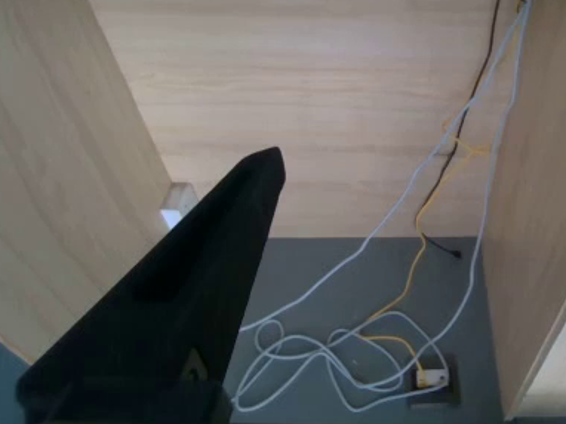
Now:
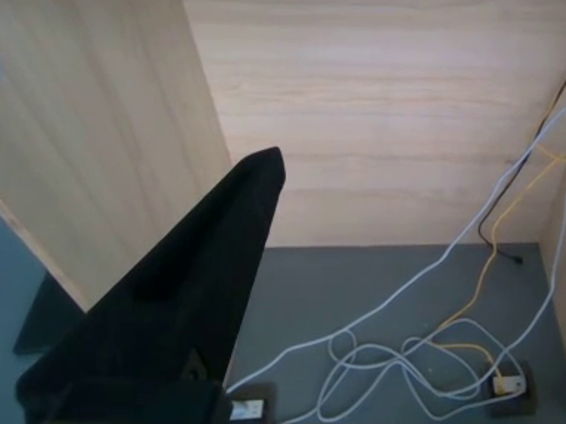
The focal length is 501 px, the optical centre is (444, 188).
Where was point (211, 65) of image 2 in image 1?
[122, 54]
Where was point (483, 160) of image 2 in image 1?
[411, 153]
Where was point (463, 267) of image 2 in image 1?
[395, 260]
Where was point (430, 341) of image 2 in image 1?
[357, 333]
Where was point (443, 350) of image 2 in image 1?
[369, 342]
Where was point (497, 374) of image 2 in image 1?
[418, 366]
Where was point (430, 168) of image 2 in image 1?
[358, 159]
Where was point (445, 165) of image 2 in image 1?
[372, 157]
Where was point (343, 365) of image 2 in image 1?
[266, 355]
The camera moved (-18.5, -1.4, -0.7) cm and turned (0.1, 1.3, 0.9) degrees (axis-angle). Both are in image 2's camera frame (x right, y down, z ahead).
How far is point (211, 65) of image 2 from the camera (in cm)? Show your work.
In image 1: (122, 54)
Lens distortion: small
Without the rotation = (122, 54) rotated by (-0.1, -1.3, -0.9) degrees = (104, 58)
Disparity in x = 104 - 211 = -107 px
Pixels from centre = 104 - 444 = -340 px
Depth = (focal length * move right - pixels from centre * move ahead) / disparity = (501 * (-18.5) - (-340) * (-0.7)) / (-107) = (-9268.5 - 238) / (-107) = -9506.5 / (-107) = 88.8 cm
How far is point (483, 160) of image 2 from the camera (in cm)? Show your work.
In image 1: (411, 153)
Lens distortion: small
Without the rotation = (411, 153) rotated by (-0.1, -1.3, -0.9) degrees = (399, 154)
Disparity in x = 399 - 483 = -84 px
Pixels from centre = 399 - 444 = -45 px
Depth = (focal length * move right - pixels from centre * move ahead) / disparity = (501 * (-18.5) - (-45) * (-0.7)) / (-84) = (-9268.5 - 31.5) / (-84) = -9300 / (-84) = 110.7 cm
